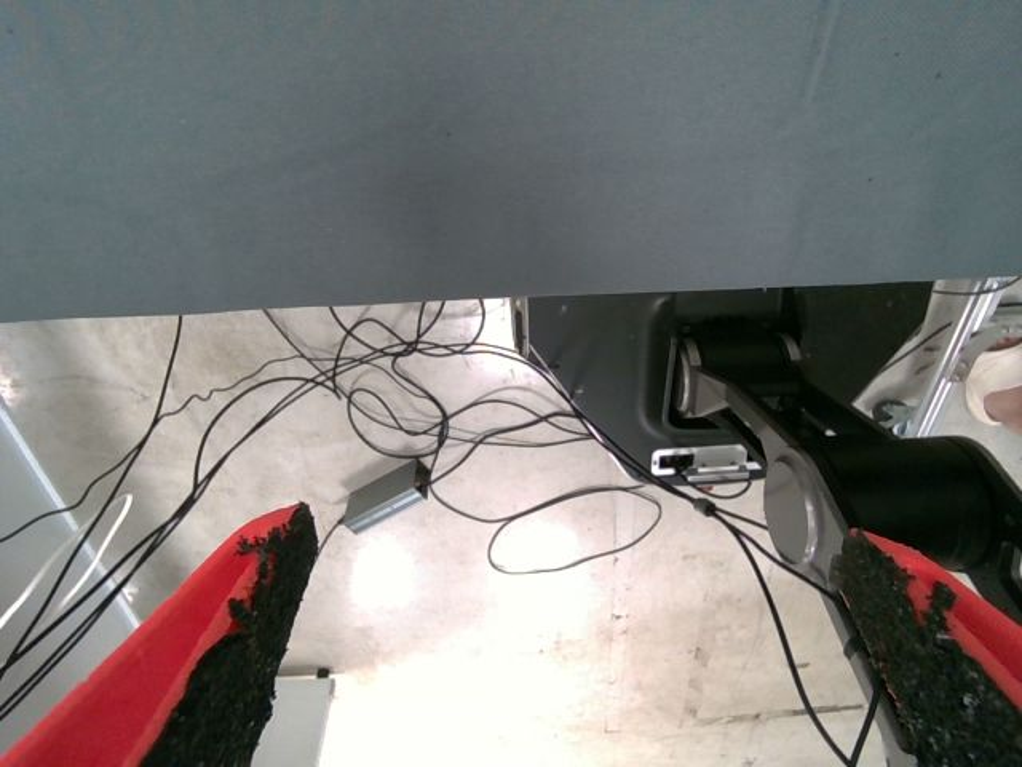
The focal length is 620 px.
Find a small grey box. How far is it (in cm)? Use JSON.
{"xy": [403, 486], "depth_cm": 137.4}
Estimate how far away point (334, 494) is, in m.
1.454
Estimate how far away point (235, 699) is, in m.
0.071
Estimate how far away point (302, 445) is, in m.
1.366
